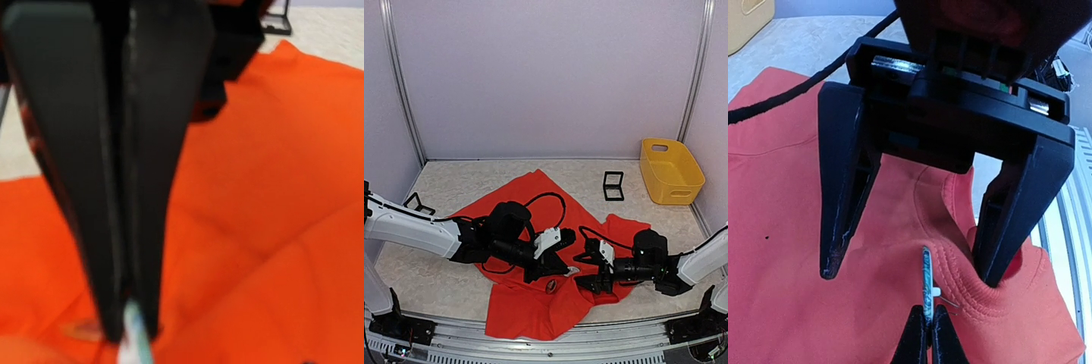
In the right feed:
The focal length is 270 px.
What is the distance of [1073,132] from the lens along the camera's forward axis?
0.093 meters

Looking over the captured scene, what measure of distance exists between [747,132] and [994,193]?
0.267 m

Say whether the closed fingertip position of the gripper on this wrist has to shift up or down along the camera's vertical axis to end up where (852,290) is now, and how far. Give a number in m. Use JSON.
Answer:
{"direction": "down", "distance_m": 0.031}

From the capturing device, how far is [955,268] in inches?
4.71

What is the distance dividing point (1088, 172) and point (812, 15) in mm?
552

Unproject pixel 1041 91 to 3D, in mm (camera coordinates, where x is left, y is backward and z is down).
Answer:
(-56, -101, -39)

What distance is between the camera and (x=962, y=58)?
0.064m

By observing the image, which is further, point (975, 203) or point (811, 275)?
point (975, 203)

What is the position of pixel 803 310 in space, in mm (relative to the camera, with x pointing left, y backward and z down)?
(82, -178, 97)

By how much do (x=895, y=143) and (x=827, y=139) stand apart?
0.043m

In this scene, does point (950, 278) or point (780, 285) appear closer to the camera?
point (950, 278)

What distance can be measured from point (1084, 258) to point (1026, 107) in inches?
7.78

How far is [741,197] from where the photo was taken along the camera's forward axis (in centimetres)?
22.0

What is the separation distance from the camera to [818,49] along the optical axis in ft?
1.195

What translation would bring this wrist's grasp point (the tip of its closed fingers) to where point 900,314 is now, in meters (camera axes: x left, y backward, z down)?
(0.015, -0.085, 0.045)

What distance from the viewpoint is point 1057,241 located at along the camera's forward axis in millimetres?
223

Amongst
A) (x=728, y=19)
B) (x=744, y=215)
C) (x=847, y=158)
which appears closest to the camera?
(x=847, y=158)

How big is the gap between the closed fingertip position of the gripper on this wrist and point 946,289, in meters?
0.026

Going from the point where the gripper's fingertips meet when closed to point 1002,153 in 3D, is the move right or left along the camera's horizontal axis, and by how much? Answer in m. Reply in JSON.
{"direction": "right", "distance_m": 0.037}

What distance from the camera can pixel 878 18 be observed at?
43.5 cm

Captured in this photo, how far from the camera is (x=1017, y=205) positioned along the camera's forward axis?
0.099 metres

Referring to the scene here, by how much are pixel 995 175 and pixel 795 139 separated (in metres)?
0.207

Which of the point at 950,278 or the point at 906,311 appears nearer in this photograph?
the point at 950,278

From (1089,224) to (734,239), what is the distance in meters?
0.343

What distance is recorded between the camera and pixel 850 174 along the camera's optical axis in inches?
4.29

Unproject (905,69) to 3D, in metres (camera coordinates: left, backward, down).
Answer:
(0.002, -0.101, -0.045)

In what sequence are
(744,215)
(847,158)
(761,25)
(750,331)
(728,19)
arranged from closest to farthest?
(847,158) → (750,331) → (744,215) → (728,19) → (761,25)
